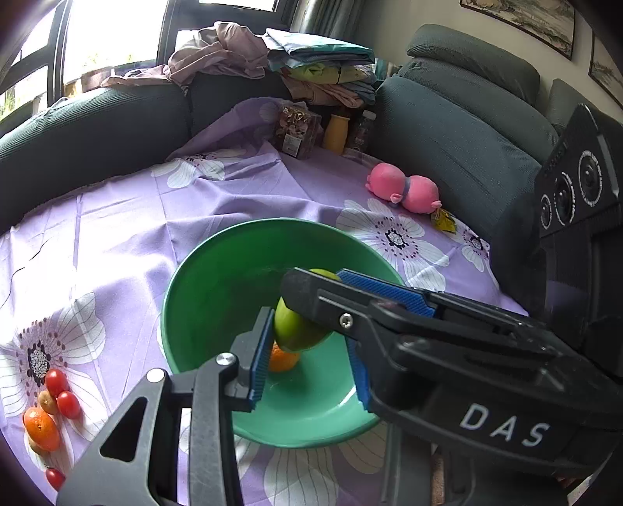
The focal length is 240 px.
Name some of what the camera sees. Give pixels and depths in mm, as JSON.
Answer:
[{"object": "purple flowered cloth", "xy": [117, 218], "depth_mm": 279}, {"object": "yellow bottle", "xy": [337, 134], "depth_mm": 616}, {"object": "green bowl", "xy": [210, 296], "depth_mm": 213}, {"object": "orange", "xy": [282, 360], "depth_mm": 184}, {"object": "snack box", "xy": [296, 130], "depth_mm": 500}, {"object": "pink plush toy", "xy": [403, 189], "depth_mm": 480}]

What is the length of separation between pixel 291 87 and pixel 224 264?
0.565 metres

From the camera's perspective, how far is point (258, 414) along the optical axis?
0.515 feet

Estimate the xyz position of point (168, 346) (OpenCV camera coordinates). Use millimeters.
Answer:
(-90, 57, 121)

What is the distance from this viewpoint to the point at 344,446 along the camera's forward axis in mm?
142

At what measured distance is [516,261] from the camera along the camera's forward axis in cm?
37.6

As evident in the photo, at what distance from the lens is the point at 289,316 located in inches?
4.08

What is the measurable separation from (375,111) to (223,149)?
46.2 centimetres

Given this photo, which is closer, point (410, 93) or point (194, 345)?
point (194, 345)

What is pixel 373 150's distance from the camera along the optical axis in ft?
2.137

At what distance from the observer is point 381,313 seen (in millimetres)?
62

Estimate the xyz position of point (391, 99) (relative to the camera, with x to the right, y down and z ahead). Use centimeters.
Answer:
(24.8, -49.1, 61.0)

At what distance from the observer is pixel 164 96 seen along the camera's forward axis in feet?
1.215

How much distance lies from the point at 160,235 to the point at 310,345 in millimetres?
261

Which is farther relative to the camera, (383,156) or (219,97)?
(383,156)

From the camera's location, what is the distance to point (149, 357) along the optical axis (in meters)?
0.155

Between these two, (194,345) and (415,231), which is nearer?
(194,345)

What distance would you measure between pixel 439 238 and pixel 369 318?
483 millimetres
